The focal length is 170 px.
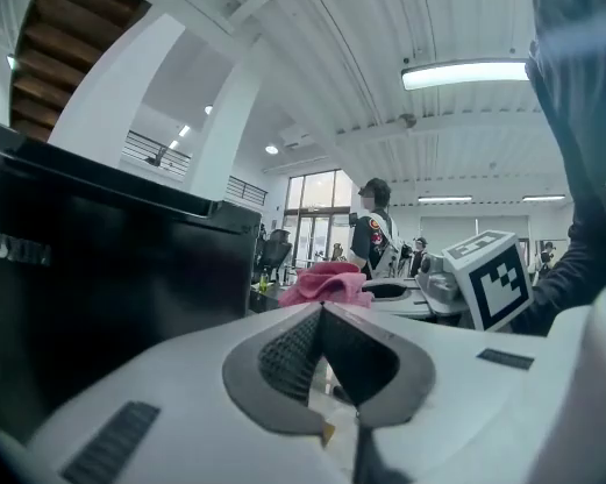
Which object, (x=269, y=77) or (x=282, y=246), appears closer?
(x=269, y=77)

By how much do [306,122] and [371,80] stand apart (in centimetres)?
91.6

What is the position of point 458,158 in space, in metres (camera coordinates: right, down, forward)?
(2.644, -1.346, 2.105)

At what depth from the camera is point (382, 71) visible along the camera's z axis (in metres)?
1.14

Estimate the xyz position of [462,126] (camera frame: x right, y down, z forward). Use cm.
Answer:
(182.5, -128.3, 127.0)

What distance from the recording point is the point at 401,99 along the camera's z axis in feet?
4.64

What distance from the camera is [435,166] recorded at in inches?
99.99

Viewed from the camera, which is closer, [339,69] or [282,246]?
[339,69]

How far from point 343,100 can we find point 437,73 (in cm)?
116.0

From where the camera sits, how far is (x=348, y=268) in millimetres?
185

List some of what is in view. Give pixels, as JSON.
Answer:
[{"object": "dark wall", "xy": [83, 296]}]

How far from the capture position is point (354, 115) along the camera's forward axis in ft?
6.17

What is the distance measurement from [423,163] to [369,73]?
81.72 inches

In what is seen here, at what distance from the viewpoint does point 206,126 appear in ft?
3.32

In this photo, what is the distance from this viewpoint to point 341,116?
6.407 feet

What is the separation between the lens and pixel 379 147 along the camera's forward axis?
2.41 m

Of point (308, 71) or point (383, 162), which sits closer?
point (308, 71)

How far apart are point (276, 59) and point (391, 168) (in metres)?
2.73
